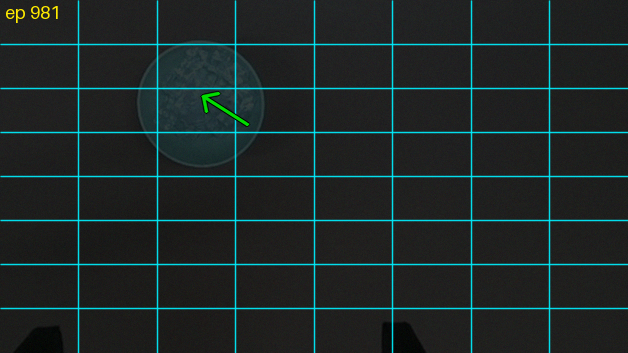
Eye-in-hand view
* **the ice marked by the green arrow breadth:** 4.0 inches
